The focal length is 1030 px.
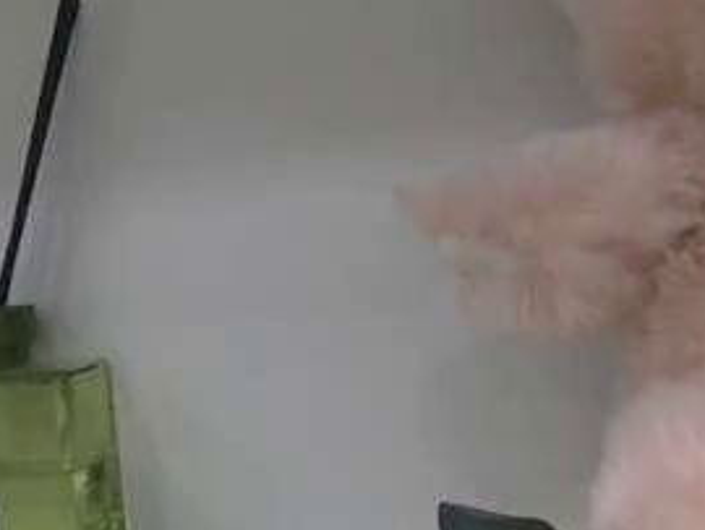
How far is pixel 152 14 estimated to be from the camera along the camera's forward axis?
0.414 m

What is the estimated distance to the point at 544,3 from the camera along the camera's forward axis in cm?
38.2

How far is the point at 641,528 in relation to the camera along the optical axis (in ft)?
0.728

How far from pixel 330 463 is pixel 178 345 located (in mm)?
78

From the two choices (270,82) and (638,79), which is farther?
(270,82)

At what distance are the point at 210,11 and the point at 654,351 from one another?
8.84 inches

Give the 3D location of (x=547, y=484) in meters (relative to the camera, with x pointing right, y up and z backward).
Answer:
(0.069, -0.080, -0.383)

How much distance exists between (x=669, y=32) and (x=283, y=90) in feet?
0.505

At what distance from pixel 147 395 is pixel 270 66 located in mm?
144

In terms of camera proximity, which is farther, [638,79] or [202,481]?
[202,481]

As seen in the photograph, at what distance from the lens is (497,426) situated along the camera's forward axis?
1.271 ft

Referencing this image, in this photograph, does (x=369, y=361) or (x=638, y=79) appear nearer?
(x=638, y=79)

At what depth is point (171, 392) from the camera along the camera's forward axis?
0.417 meters

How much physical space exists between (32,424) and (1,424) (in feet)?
0.049

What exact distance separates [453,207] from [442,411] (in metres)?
0.126

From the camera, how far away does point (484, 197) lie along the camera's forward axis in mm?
286

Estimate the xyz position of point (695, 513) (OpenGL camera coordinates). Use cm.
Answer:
(6.5, -4.8, -21.0)

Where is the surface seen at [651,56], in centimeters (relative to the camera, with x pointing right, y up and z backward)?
(8.2, 5.8, -30.5)

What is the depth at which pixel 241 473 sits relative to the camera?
410mm

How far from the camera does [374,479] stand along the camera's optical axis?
1.308ft

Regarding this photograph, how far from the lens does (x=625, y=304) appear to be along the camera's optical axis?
0.280 m
